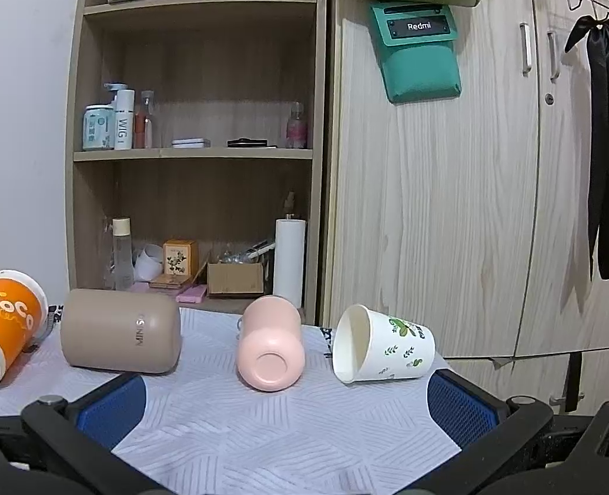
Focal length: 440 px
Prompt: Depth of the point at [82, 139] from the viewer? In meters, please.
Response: about 0.771 m

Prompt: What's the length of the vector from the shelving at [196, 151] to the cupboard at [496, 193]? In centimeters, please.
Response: about 55.0 cm

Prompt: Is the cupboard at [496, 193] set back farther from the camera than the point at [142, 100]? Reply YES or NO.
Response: NO

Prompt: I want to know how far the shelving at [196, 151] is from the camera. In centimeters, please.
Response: about 77.4 cm

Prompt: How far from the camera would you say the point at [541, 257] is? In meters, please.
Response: about 0.757 m

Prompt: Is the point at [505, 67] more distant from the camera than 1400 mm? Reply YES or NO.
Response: NO

